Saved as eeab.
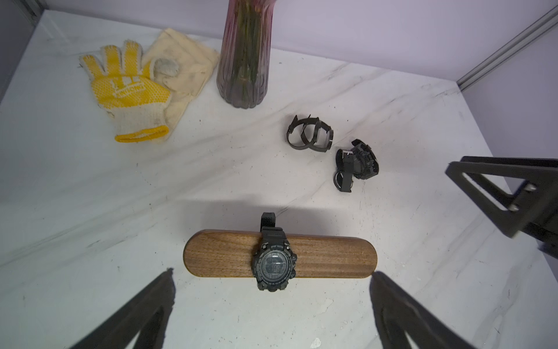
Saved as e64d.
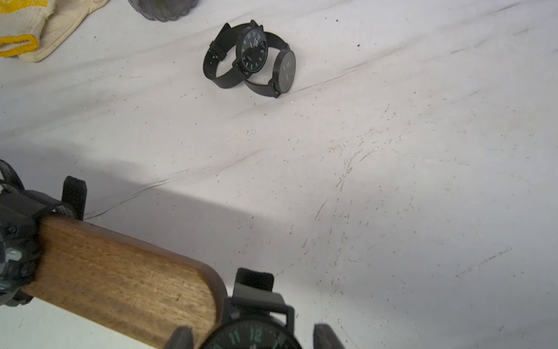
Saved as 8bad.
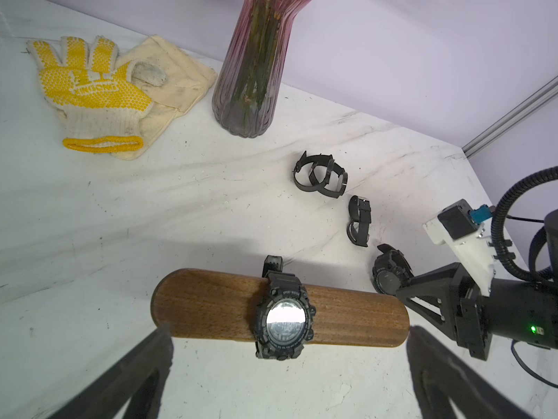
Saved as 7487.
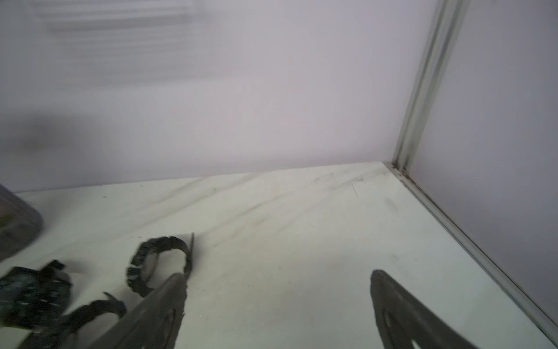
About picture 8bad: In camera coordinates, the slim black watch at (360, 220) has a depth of 37.9 cm.
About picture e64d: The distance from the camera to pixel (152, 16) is 33.9 cm.
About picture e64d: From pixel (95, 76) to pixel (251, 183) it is 23.9 cm.
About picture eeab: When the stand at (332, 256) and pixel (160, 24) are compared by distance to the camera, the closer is the stand at (332, 256).
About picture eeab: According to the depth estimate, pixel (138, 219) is 29.5 cm from the camera.
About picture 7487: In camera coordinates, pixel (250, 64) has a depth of 37.4 cm.
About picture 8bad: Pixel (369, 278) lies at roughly 36.6 cm from the camera.
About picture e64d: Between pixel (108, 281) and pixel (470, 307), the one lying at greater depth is pixel (470, 307).
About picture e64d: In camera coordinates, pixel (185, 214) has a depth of 25.4 cm.
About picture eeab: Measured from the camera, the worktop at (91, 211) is 28.4 cm away.
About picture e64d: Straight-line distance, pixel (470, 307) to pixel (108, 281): 27.4 cm.
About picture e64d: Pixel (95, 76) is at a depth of 31.4 cm.
